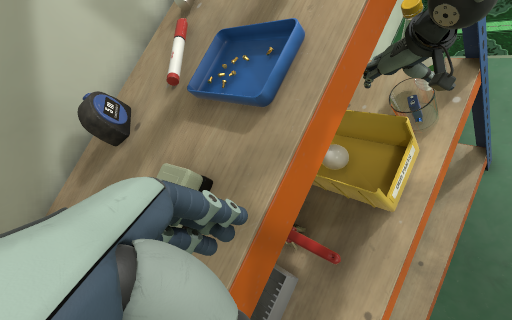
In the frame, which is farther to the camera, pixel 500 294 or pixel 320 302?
pixel 500 294

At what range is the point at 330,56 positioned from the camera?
254mm

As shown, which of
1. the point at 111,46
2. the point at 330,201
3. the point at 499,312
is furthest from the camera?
the point at 499,312

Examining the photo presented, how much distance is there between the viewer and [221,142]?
0.295 meters

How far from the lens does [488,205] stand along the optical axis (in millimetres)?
913

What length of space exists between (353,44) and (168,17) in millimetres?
429

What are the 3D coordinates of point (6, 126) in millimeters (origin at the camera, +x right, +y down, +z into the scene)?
(-396, -53, 460)

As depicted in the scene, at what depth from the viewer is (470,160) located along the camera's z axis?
90.5 centimetres

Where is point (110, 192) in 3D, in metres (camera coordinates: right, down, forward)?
(-0.047, 0.011, 0.094)

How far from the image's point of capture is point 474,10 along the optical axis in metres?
0.321

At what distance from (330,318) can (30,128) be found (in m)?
0.636

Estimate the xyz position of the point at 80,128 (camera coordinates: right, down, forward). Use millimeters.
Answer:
(-321, -58, 531)

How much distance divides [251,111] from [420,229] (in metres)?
0.447

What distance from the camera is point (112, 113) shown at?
42.4cm

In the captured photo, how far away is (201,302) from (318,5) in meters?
0.302

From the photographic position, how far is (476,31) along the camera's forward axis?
0.548 m

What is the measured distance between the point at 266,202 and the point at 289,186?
0.079 ft

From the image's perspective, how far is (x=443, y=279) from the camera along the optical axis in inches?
33.42

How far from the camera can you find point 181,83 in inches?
15.96

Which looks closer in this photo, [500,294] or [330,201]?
[330,201]

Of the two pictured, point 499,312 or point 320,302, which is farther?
point 499,312

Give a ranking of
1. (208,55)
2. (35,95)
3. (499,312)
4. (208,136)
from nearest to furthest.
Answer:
(208,136), (208,55), (35,95), (499,312)

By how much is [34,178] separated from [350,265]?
60.4cm
